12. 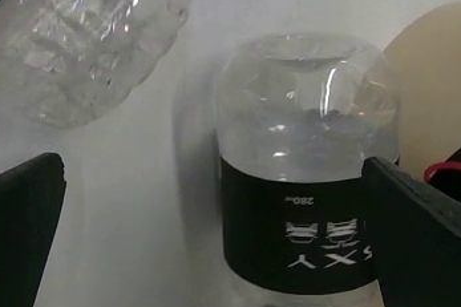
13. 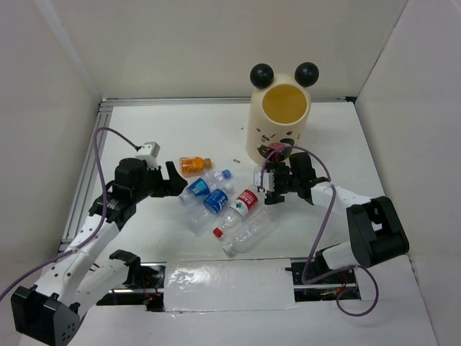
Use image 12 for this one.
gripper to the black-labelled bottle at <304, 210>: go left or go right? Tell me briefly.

For the black-labelled bottle at <304, 210>, it's right.

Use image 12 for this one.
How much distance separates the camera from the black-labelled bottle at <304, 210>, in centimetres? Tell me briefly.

15.9 centimeters or so.

